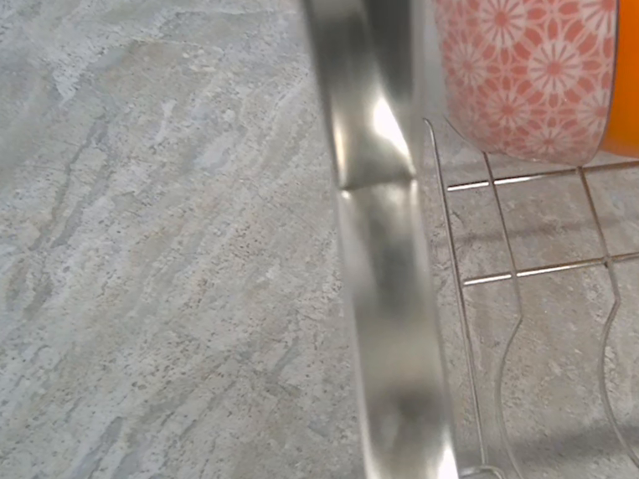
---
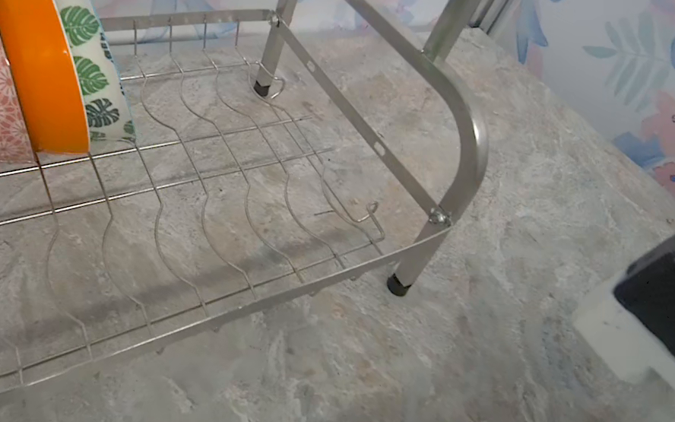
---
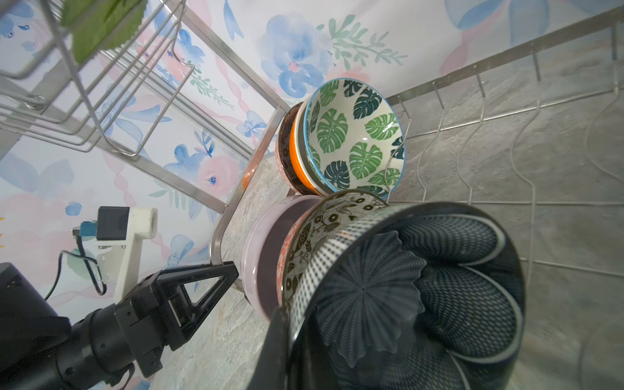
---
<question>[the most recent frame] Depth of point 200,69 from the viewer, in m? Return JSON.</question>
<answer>{"estimate_m": 0.521}</answer>
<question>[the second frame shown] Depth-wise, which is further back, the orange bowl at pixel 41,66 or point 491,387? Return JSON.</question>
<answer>{"estimate": "point 491,387"}</answer>
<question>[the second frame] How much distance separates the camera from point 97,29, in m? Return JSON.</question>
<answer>{"estimate_m": 0.255}</answer>
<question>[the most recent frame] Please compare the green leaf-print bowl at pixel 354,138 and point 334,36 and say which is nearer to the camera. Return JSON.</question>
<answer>{"estimate": "green leaf-print bowl at pixel 354,138"}</answer>
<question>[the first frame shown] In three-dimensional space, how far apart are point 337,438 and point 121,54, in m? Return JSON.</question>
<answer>{"estimate_m": 0.221}</answer>
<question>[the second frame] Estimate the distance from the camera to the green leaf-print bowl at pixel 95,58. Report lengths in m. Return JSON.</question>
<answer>{"estimate_m": 0.259}</answer>
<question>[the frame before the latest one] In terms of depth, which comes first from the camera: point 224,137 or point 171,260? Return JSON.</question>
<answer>{"estimate": "point 171,260"}</answer>
